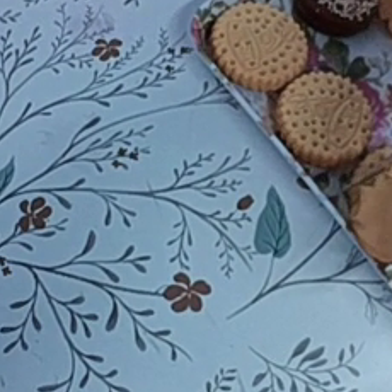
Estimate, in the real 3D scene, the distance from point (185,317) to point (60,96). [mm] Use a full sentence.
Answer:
A straight line from point (185,317) to point (60,96) would be 119 mm long.
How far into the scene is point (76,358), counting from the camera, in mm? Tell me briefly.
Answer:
The picture puts point (76,358) at a depth of 233 mm.
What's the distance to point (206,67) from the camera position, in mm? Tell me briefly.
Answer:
Along the camera's viewing axis, point (206,67) is 283 mm out.
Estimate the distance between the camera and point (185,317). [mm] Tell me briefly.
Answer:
Point (185,317) lies at roughly 243 mm from the camera.
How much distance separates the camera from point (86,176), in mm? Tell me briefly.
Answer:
Point (86,176) sits 259 mm from the camera.
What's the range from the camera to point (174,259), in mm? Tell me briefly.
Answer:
The camera sees point (174,259) at a depth of 251 mm.
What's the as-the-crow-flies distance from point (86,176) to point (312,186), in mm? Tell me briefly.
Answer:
The 3D distance between point (86,176) and point (312,186) comes to 101 mm.
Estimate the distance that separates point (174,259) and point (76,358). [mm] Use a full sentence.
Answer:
The actual distance between point (174,259) and point (76,358) is close to 60 mm.
